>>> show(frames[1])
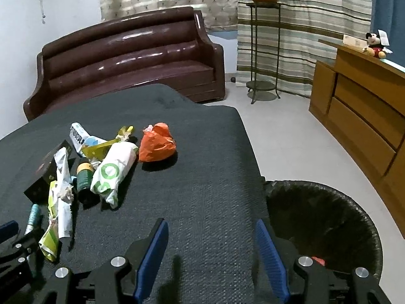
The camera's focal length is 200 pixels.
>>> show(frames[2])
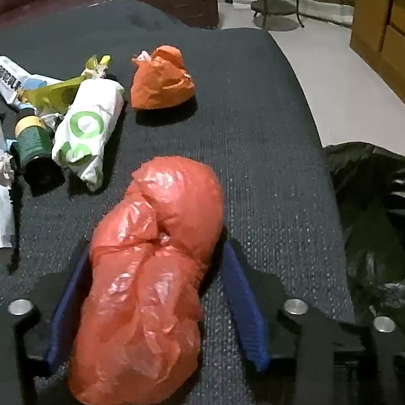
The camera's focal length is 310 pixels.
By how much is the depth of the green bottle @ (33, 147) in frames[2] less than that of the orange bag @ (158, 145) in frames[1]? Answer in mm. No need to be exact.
33 mm
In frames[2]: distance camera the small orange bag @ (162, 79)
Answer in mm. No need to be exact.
183 mm
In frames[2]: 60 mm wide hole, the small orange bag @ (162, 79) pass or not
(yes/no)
Yes
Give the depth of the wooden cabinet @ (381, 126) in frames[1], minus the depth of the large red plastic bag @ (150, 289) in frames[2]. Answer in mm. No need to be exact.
643 mm
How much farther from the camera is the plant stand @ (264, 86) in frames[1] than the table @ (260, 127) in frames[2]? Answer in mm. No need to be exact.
1475 mm
